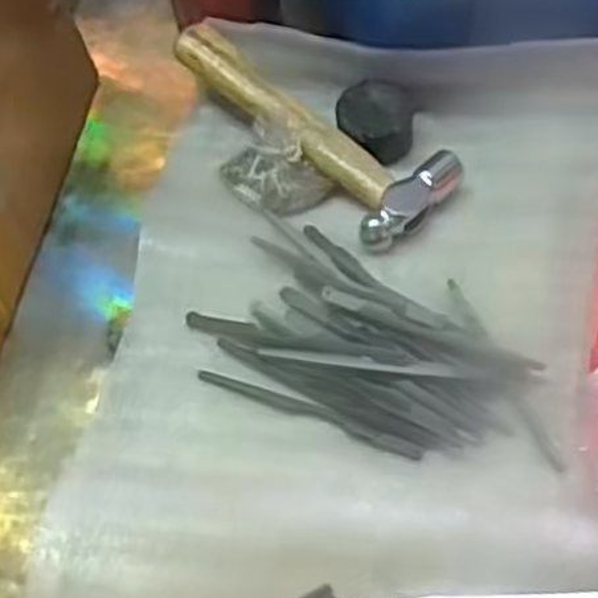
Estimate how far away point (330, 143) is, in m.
0.44
